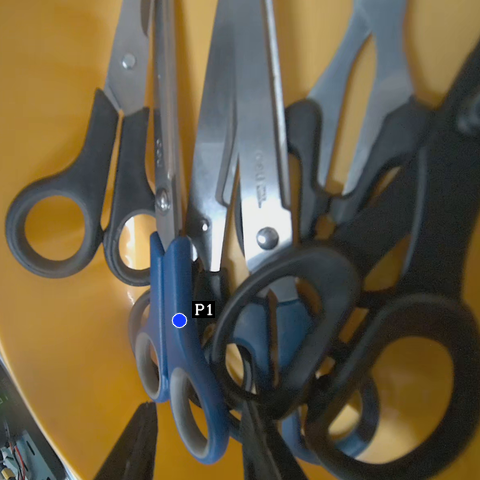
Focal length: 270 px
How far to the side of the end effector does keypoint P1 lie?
0.8 cm to the left
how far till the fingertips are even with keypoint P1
1.3 cm
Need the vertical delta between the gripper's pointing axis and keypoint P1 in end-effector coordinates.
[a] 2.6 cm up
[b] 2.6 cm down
a
